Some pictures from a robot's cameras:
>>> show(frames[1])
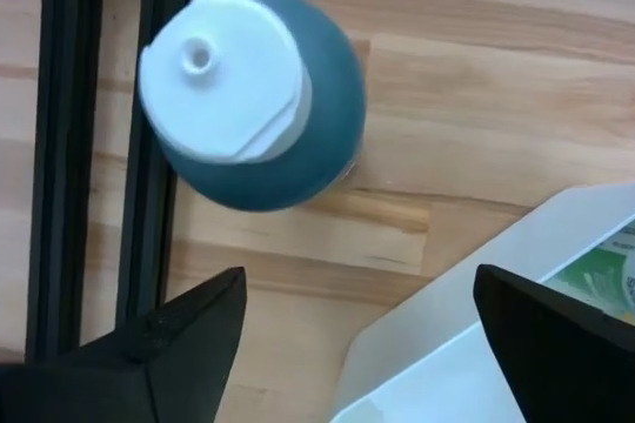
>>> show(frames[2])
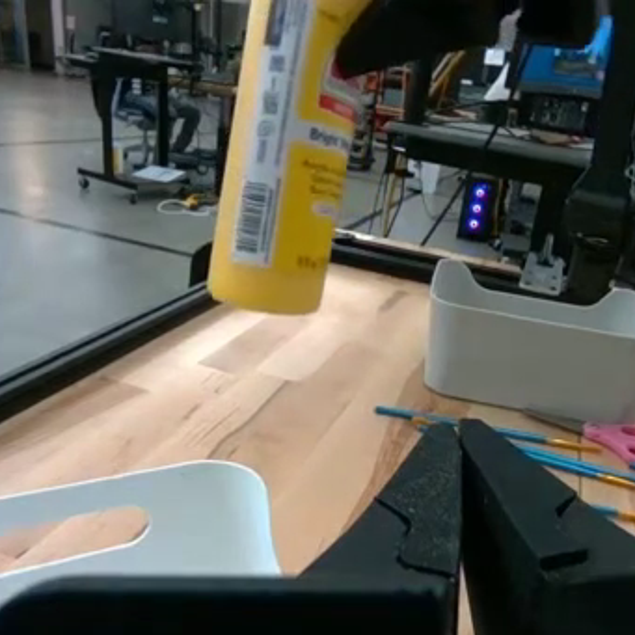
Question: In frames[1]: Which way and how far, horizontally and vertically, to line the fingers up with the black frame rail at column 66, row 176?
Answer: You'd go 6.2 inches left and 0.1 inches up.

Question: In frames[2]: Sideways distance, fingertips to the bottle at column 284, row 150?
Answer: That's 2.1 inches left.

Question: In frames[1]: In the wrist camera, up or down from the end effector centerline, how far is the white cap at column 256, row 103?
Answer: Shift 2.0 inches up to line up.

